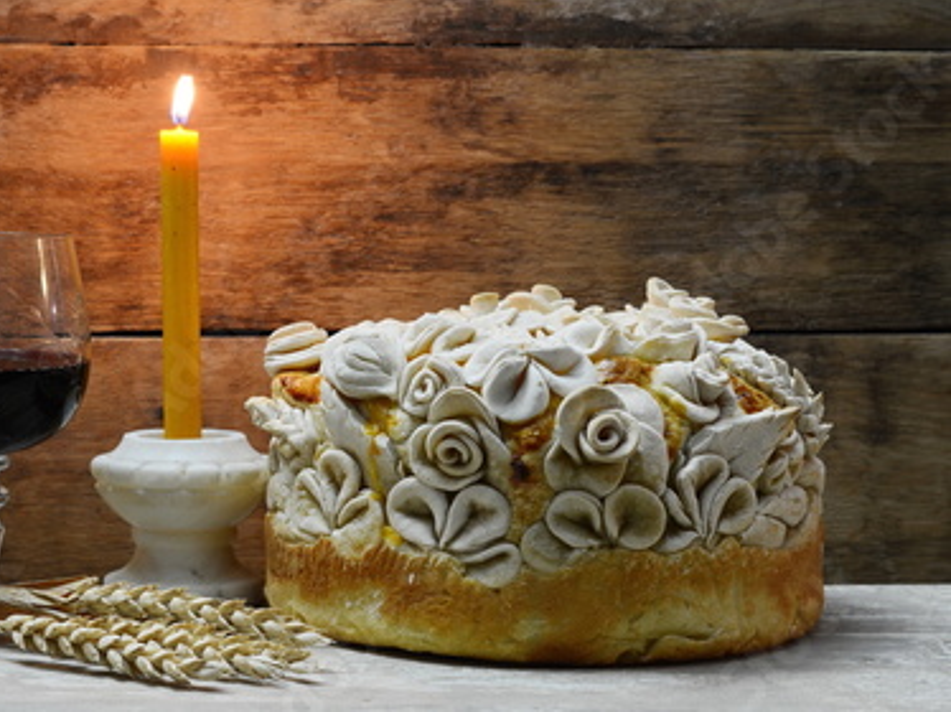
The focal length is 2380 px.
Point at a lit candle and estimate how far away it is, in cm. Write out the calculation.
Position in the image: (181, 268)
Opposite edges: (179, 80), (181, 436)
Apparent span = √((181 - 179)² + (436 - 80)²) = 356 px
Physical span ≈ 15.7 cm
Depth = focal length × physical span / apparent span = 2380 × 15.7 / 356 = 105.0 cm
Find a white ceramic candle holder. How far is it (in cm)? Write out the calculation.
Position in the image: (184, 507)
Opposite edges: (146, 431), (230, 596)
Apparent span = √((230 - 146)² + (596 - 431)²) = 185 px
Physical span ≈ 8.1 cm
Depth = focal length × physical span / apparent span = 2380 × 8.1 / 185 = 104.2 cm
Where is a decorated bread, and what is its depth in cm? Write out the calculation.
Position in the image: (542, 484)
Opposite edges: (273, 469), (817, 494)
Apparent span = √((817 - 273)² + (494 - 469)²) = 545 px
Physical span ≈ 21.6 cm
Depth = focal length × physical span / apparent span = 2380 × 21.6 / 545 = 94.3 cm
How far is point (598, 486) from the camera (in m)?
0.928
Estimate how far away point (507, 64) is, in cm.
114.4
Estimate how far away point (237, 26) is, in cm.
113.9
